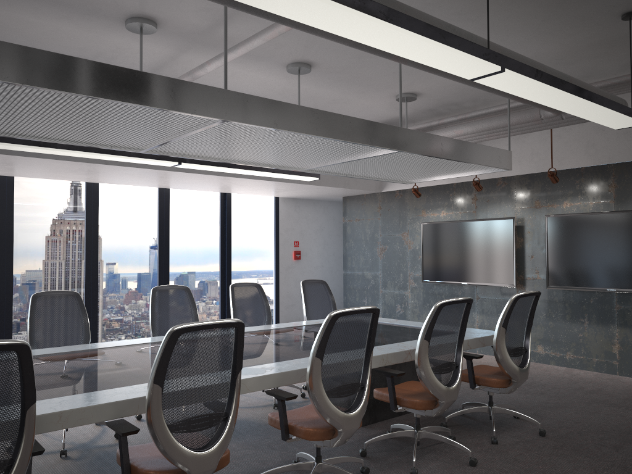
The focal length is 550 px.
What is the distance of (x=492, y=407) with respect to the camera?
4.57 m

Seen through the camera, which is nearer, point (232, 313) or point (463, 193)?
point (232, 313)

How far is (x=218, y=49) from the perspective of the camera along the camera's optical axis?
5.02 metres

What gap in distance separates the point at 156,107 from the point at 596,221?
5581 millimetres

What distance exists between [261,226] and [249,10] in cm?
728

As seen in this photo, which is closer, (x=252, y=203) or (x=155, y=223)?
(x=155, y=223)

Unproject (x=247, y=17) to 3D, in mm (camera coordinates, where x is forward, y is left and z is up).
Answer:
(4358, 548, 1747)

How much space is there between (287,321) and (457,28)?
25.3 ft

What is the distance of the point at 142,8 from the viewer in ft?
13.8

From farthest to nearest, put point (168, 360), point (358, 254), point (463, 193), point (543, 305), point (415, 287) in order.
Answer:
point (358, 254) → point (415, 287) → point (463, 193) → point (543, 305) → point (168, 360)

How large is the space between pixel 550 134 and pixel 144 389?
625 cm

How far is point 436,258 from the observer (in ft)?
27.7

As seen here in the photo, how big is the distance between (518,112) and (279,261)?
19.0 feet

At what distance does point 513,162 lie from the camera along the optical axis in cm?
761

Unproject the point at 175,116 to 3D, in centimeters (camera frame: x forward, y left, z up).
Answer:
(336, 86, 74)

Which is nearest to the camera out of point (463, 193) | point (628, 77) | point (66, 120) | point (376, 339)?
point (66, 120)

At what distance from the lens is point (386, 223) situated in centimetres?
944

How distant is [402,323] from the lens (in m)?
5.59

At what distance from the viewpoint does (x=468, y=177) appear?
8175mm

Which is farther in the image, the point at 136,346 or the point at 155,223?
the point at 155,223

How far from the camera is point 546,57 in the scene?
527 centimetres

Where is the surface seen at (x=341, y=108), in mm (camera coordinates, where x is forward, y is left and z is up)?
(7080, -331, 1665)

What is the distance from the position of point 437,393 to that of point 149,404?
2.03 metres
